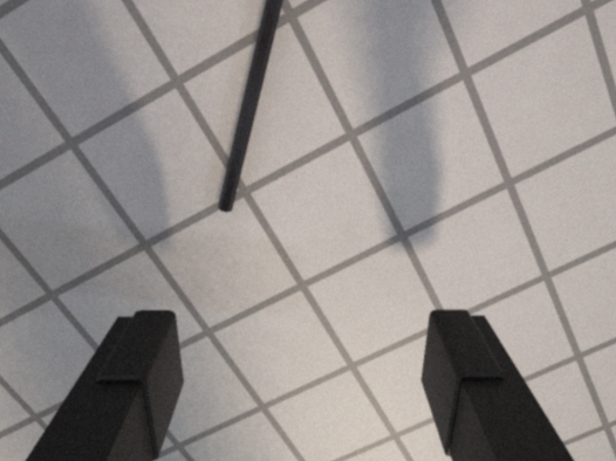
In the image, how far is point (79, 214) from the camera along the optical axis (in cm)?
11.8

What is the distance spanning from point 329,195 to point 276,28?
0.040m

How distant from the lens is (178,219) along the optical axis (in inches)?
4.65

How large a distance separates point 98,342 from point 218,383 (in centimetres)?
3.4

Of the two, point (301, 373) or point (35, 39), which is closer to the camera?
point (35, 39)

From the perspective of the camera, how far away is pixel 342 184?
11.5 cm

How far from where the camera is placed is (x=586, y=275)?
125 mm

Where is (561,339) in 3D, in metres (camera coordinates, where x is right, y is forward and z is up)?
(0.072, 0.132, -0.031)

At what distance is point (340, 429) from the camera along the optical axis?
5.59 inches

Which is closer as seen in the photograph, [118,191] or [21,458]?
[118,191]

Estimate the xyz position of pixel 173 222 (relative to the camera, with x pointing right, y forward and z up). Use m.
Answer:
(-0.033, 0.119, 0.002)

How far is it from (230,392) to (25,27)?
0.104m

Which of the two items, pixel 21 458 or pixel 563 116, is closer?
pixel 563 116

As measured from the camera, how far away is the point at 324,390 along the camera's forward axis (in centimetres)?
13.7

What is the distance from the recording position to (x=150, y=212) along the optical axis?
117mm

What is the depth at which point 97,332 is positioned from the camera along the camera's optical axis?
5.10 inches

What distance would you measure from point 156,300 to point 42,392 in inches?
1.80

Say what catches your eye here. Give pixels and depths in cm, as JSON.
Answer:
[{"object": "hex key", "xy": [257, 74], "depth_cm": 10.3}]
